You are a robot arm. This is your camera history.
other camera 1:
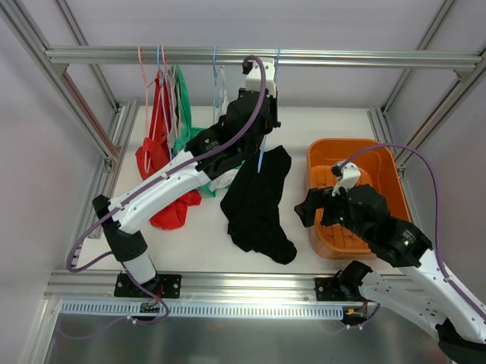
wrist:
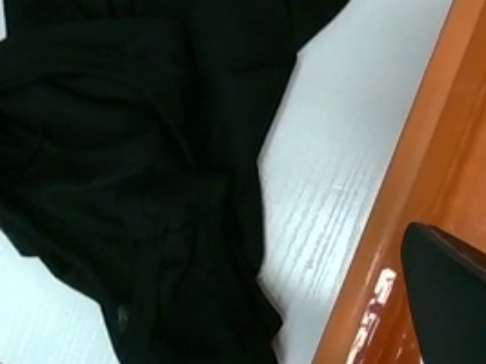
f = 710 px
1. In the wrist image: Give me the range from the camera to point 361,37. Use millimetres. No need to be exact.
382 mm
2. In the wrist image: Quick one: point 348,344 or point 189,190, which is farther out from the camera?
point 189,190
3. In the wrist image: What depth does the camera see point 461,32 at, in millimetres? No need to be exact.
204 mm
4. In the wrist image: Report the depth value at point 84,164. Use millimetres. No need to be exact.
369 mm
